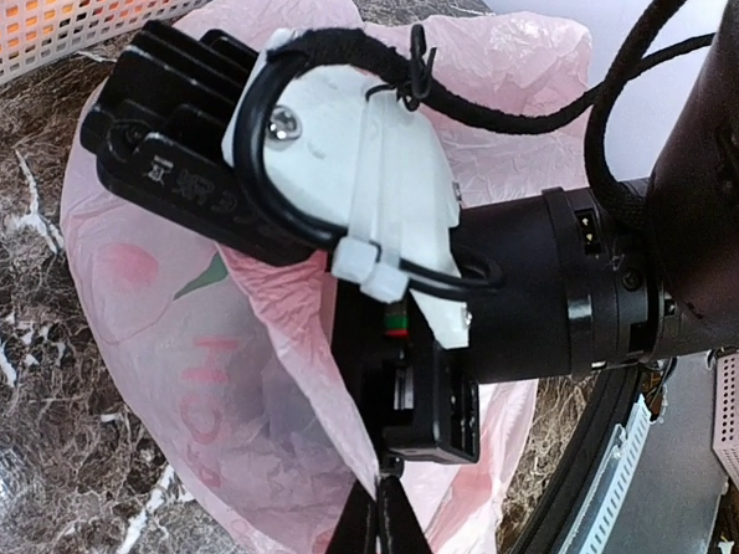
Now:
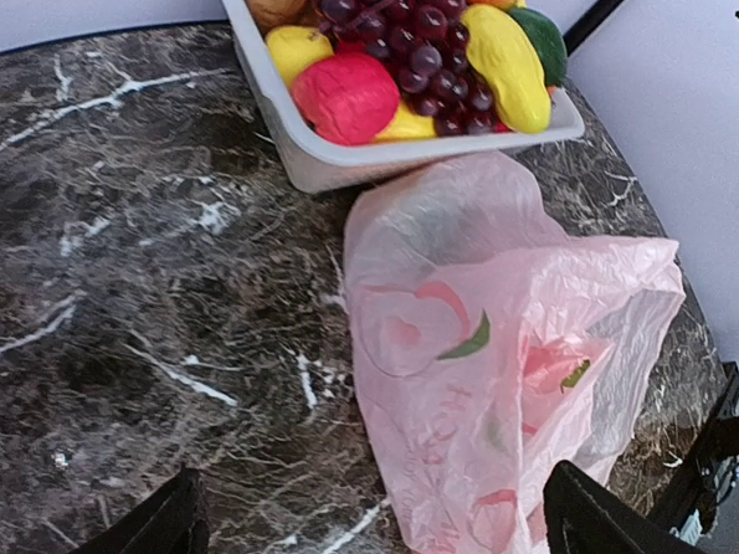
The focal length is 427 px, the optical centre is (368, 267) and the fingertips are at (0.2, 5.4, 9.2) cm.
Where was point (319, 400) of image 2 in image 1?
[20, 373]
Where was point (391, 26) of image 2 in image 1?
out of view
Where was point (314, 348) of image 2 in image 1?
[4, 298]
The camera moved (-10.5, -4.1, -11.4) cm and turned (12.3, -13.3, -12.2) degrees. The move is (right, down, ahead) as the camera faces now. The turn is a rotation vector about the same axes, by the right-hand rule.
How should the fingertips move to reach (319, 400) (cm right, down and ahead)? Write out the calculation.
In image 1: (20, 373)
Lens distortion: too large to triangulate
Depth ≈ 29.1 cm
Right of the camera ≈ -3.4 cm
Down from the camera ≈ 9.4 cm
From the fingertips = (right, down, depth) − fingertips = (-3.4, 9.4, 29.1) − (0.2, 5.4, 9.2) = (-3.6, 4.0, 19.9) cm
Between the fingers? no
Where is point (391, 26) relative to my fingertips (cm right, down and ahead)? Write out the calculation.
In image 1: out of view, so can't triangulate
Depth ≈ 23.1 cm
Right of the camera ≈ 1.4 cm
Down from the camera ≈ -14.6 cm
From the fingertips = (right, down, depth) − fingertips = (1.4, -14.6, 23.1) − (0.2, 5.4, 9.2) = (1.2, -20.0, 13.9) cm
Between the fingers? no
